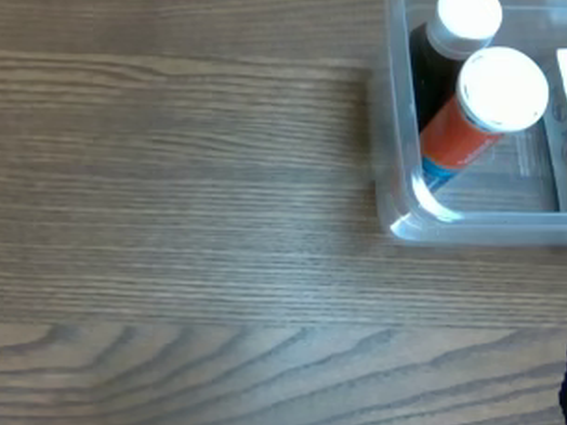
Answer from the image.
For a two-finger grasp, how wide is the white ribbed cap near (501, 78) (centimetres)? roughly 3.3 centimetres
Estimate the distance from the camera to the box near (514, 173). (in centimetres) roughly 36.4 centimetres
